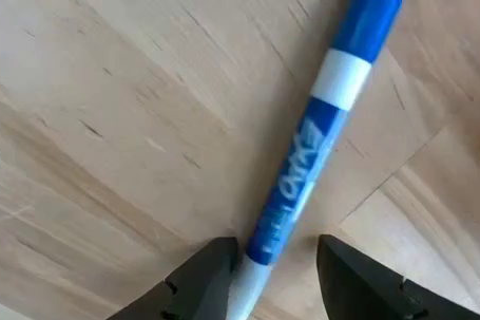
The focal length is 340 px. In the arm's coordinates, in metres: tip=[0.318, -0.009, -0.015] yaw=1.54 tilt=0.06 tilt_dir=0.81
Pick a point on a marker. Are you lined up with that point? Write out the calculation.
Marker: at (306, 180)
Spot straight below the gripper: (276, 248)
Gap right in the picture ≈ 0.005 m
Gap up in the picture ≈ 0.027 m
Picture right, in the arm's axes = (cos(yaw), sin(yaw)) = (cos(1.54), sin(1.54)) = (0.031, 1.000)
Picture up, in the arm's axes = (-sin(yaw), cos(yaw)) = (-1.000, 0.031)
Move = gap right * picture right + gap up * picture up = 0.005 * (0.031, 1.000) + 0.027 * (-1.000, 0.031) = (-0.027, 0.006) m
Goal = tip + move = (0.318, -0.009) + (-0.027, 0.006) = (0.291, -0.003) m
Distance to move = sqrt((-0.027)^2 + 0.006^2) = 0.028 m
Lined up (within 0.02 m)? 0.028 >= 0.02, so no
